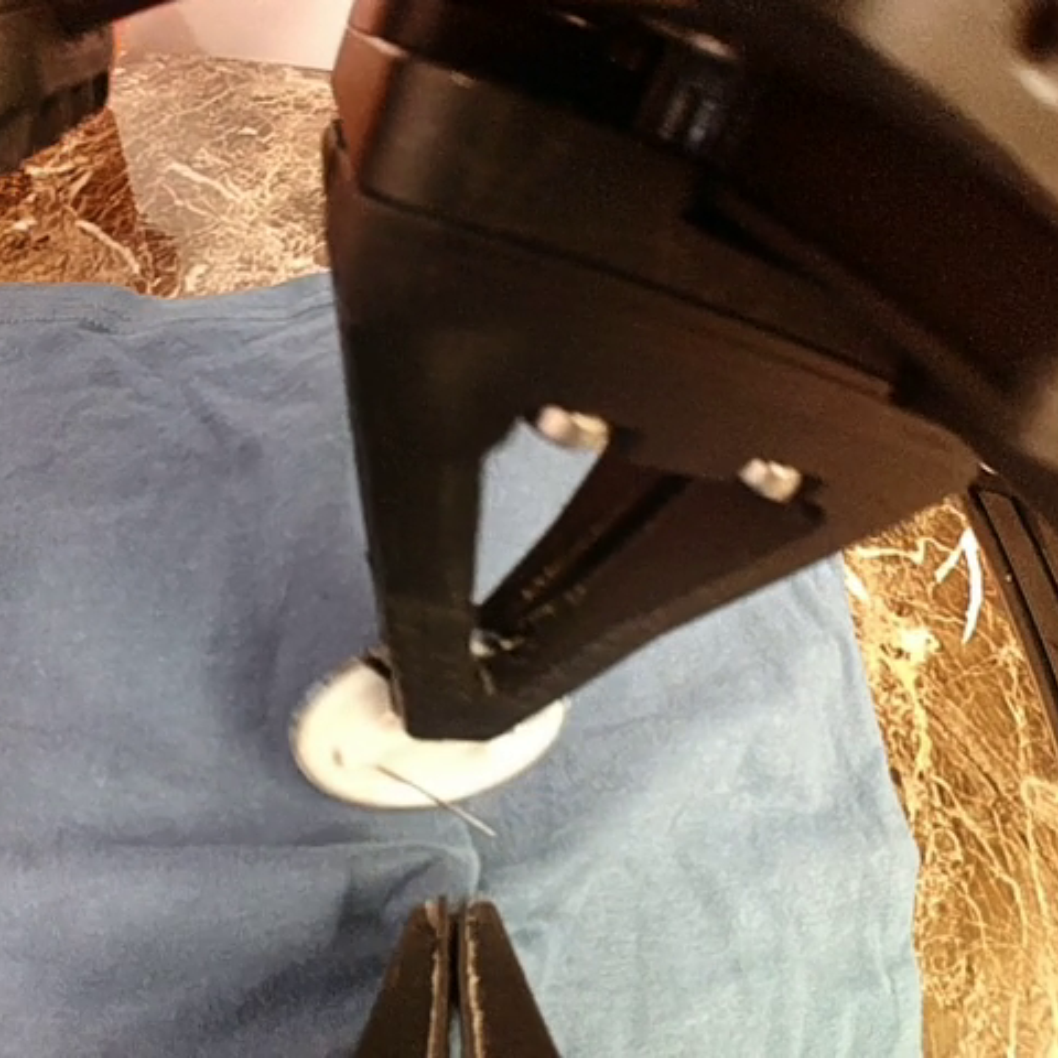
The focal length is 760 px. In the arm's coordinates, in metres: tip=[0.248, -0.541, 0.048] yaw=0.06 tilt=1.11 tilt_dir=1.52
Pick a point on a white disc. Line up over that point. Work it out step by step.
White disc: pixel (351, 743)
Where the gripper would land: (418, 957)
Offset right in the picture ≈ -0.015 m
Offset up in the picture ≈ 0.028 m
Picture right, in the arm's axes = (cos(yaw), sin(yaw)) = (cos(0.06), sin(0.06)) = (0.998, 0.060)
Picture up, in the arm's axes = (-sin(yaw), cos(yaw)) = (-0.060, 0.998)
Move = offset right * picture right + offset up * picture up = -0.015 * (0.998, 0.060) + 0.028 * (-0.060, 0.998) = (-0.017, 0.027) m
New position = tip + move = (0.248, -0.541) + (-0.017, 0.027) = (0.231, -0.514) m
Length of the move = sqrt((-0.017)^2 + 0.027^2) = 0.032 m
Lined up before the move (within 0.02 m)? 0.032 >= 0.02, so no
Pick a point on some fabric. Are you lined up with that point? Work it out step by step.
Fabric: pixel (62, 578)
Where the gripper would land: (418, 957)
Offset right in the picture ≈ -0.075 m
Offset up in the picture ≈ 0.066 m
Picture right, in the arm's axes = (cos(yaw), sin(yaw)) = (cos(0.06), sin(0.06)) = (0.998, 0.060)
Picture up, in the arm's axes = (-sin(yaw), cos(yaw)) = (-0.060, 0.998)
Move = offset right * picture right + offset up * picture up = -0.075 * (0.998, 0.060) + 0.066 * (-0.060, 0.998) = (-0.079, 0.061) m
New position = tip + move = (0.248, -0.541) + (-0.079, 0.061) = (0.169, -0.480) m
Length of the move = sqrt((-0.079)^2 + 0.061^2) = 0.100 m
Lined up (within 0.02 m)? 0.100 >= 0.02, so no
